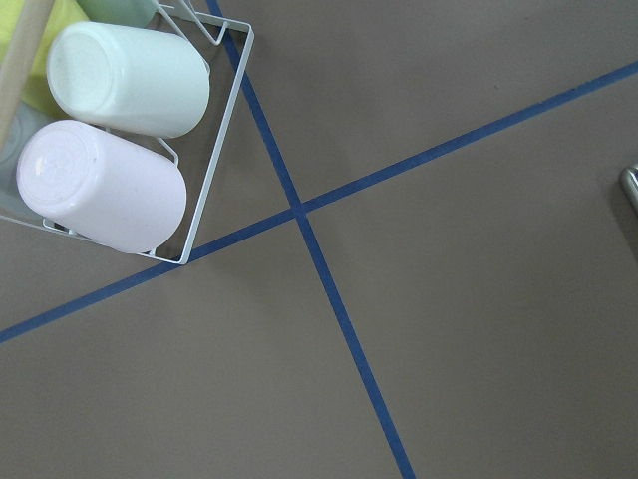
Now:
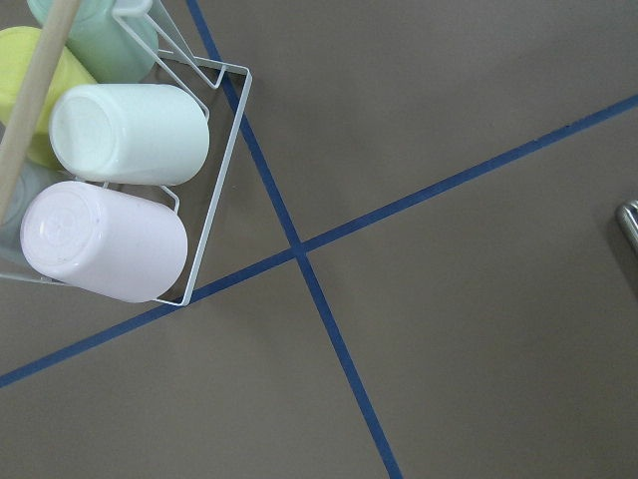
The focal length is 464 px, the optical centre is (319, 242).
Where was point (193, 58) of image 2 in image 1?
[195, 12]
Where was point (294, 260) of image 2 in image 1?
[294, 221]
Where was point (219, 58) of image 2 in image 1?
[220, 13]
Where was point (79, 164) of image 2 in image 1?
[76, 104]
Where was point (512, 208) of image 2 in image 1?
[516, 170]
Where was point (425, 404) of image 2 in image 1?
[423, 365]
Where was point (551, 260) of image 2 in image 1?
[554, 224]
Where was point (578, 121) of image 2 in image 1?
[585, 83]
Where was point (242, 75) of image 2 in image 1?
[244, 32]
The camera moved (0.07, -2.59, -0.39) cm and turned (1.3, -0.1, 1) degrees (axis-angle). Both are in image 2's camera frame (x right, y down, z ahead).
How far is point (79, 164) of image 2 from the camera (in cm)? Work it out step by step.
Same point in image 1: (76, 104)
Lens distortion: small
Without the rotation = (76, 104) rotated by (-1.3, 0.1, -1) degrees = (76, 120)
Shift in y = 120 - 164 = -44 px
Pixels from centre = 120 - 242 = -122 px
Depth = (focal length × move down - pixels from centre × move ahead) / shift = (464 × (-2.59) - (-122) × (-0.39)) / (-44) = (-1201.76 - 47.58) / (-44) = -1249.34 / (-44) = 28.4 cm
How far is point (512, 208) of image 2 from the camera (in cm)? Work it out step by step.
Same point in image 1: (516, 170)
Lens distortion: small
Without the rotation = (516, 170) rotated by (-1.3, 0.1, -1) degrees = (515, 177)
Shift in y = 177 - 208 = -31 px
Pixels from centre = 177 - 242 = -65 px
Depth = (focal length × move down - pixels from centre × move ahead) / shift = (464 × (-2.59) - (-65) × (-0.39)) / (-31) = (-1201.76 - 25.35) / (-31) = -1227.11 / (-31) = 39.6 cm
